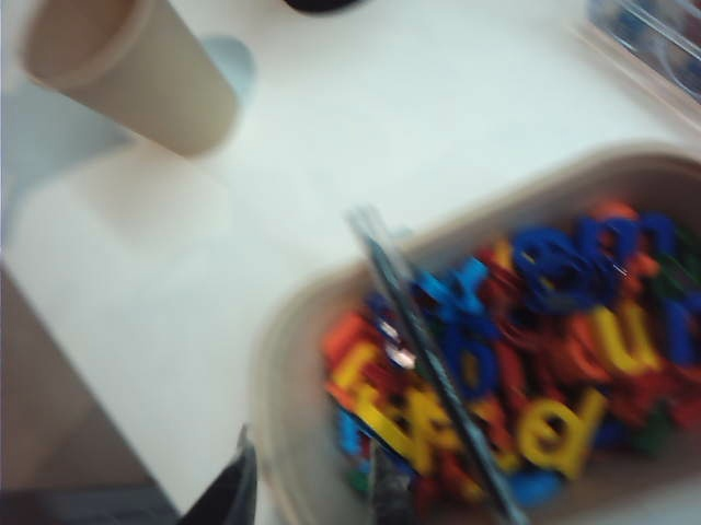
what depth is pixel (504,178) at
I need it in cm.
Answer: 23.5
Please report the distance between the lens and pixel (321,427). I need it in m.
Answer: 0.210
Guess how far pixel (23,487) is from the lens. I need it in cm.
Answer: 116.0
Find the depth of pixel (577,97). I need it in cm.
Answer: 23.5
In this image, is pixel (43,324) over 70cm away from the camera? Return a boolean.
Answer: False
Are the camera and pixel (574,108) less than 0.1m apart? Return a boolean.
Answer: False
